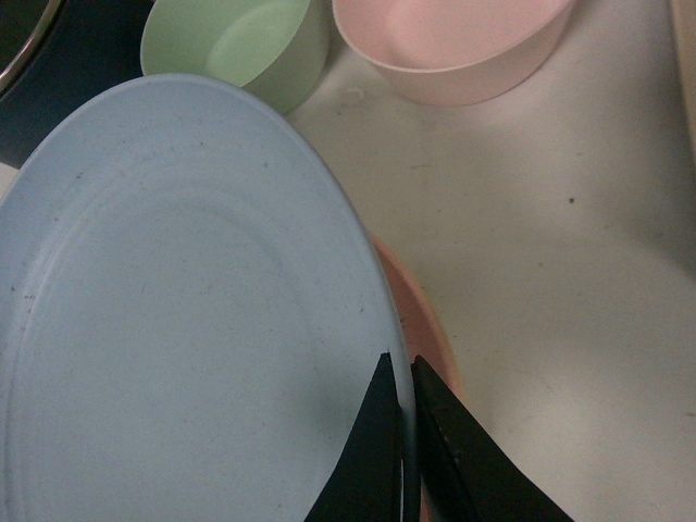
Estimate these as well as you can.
What's the range from the camera to pixel (418, 214)? No need to be exact.
Close to 227mm.
Need depth of pixel (346, 394) from the camera. No need to be exact.
Looks like 116mm.
More than 500mm between the camera and pixel (467, 163)?
No.
So how far away from us is pixel (438, 486) in this picture? No need to be exact.
About 68mm.
In this picture, how far from the camera is pixel (14, 332)? No need to be exact.
The camera is 189mm from pixel (14, 332).
How far away does pixel (156, 51) sit from the point where this was shot? No need to be exact.
Somewhere near 278mm.
